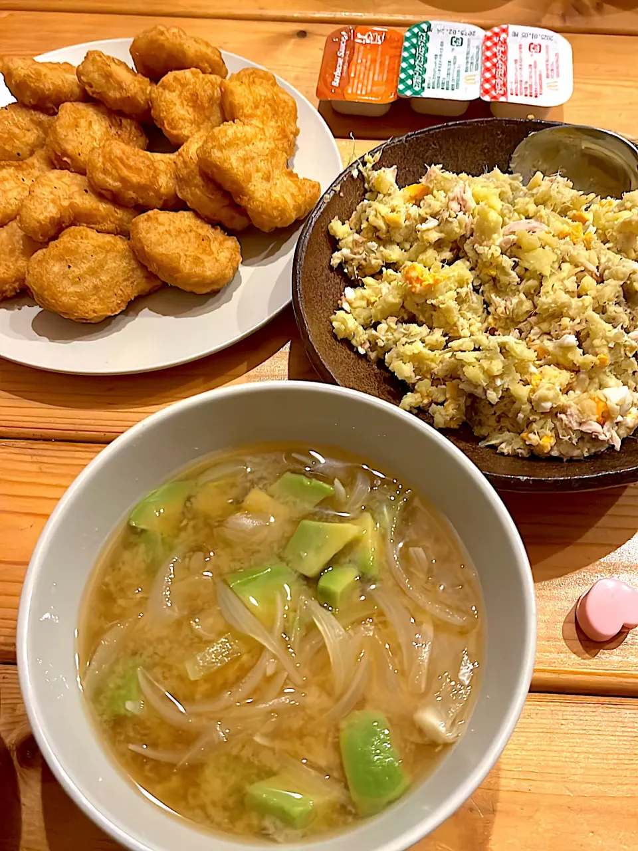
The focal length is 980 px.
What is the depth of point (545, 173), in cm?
41.7
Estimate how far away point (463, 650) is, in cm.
30.8
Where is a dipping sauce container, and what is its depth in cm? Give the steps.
Position in the image: (440, 66)
Endpoints: (431, 114), (449, 21)
Size in pixels = √((449 - 431)² + (114 - 21)²) = 95 px
Physical size ≈ 4.5 cm
Depth = focal length · physical size / size in pixels = 980 · 4.5 / 95 = 46.4 cm
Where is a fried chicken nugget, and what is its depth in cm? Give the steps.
Position in the image: (88, 275)
Endpoints: (26, 275), (161, 282)
Size in pixels = √((161 - 26)² + (282 - 275)²) = 135 px
Physical size ≈ 5.6 cm
Depth = focal length · physical size / size in pixels = 980 · 5.6 / 135 = 40.7 cm
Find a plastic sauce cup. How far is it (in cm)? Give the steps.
Position in the image: (526, 70)
Endpoints: (483, 62), (573, 81)
Size in pixels = √((573 - 483)² + (81 - 62)²) = 92 px
Physical size ≈ 4.3 cm
Depth = focal length · physical size / size in pixels = 980 · 4.3 / 92 = 45.8 cm
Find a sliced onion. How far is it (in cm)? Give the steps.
Position in the image: (252, 628)
Endpoints: (217, 583), (301, 678)
Size in pixels = √((301 - 217)² + (678 - 583)²) = 127 px
Physical size ≈ 4.1 cm
Depth = focal length · physical size / size in pixels = 980 · 4.1 / 127 = 31.6 cm
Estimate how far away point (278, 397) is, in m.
0.312
